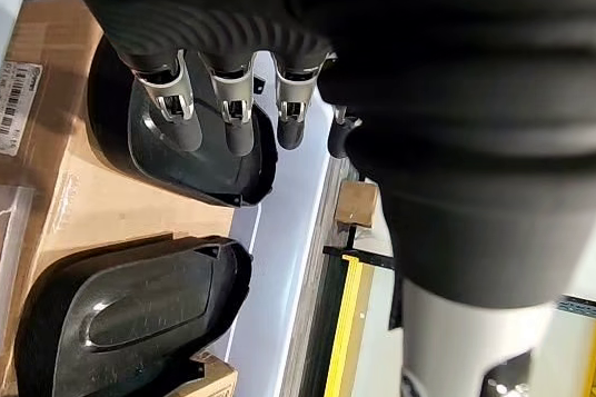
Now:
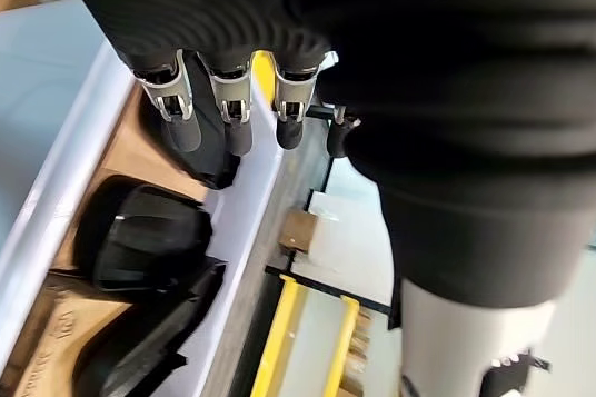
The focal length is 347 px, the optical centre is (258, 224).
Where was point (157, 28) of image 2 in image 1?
on the gripper
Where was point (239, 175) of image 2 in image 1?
[276, 176]
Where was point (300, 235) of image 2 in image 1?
[360, 209]
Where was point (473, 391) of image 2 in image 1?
on the gripper
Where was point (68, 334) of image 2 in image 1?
out of view
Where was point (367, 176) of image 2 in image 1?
on the gripper
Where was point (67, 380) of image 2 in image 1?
out of view
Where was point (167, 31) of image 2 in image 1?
on the gripper
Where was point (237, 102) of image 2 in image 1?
on the gripper
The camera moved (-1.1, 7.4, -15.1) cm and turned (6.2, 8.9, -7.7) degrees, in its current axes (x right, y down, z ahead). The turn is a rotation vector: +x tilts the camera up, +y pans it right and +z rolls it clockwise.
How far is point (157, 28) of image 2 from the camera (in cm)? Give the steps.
Match in image 1: it moves with the camera, so can't triangulate
Depth by eye: about 8.0 cm
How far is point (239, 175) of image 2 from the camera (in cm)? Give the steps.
Match in image 1: (276, 176)
Lens distortion: small
Corrected for the turn = (276, 176) rotated by (-6.2, -8.9, 7.7) degrees = (226, 213)
Parallax in y = 213 - 175 = 38 px
Pixels from centre = 213 - 224 = -11 px
Depth = (focal length * move down - pixels from centre * move ahead) / parallax = (347 * 7.4 - (-11) * (-15.1)) / 38 = (2567.8 - 166.1) / 38 = 2401.7 / 38 = 63.2 cm
